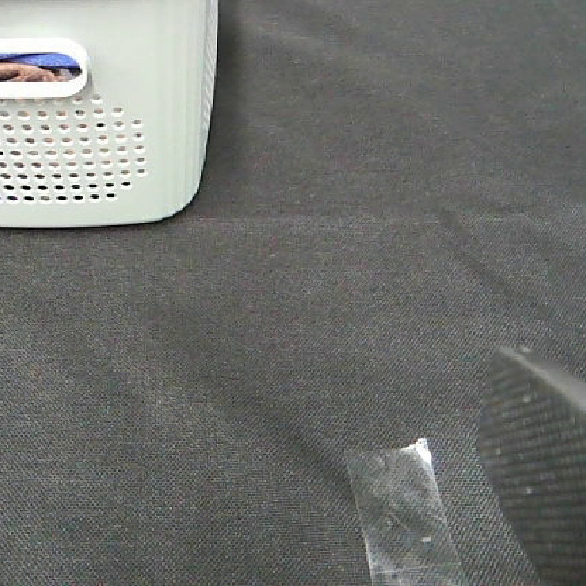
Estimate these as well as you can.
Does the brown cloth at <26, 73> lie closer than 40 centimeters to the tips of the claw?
yep

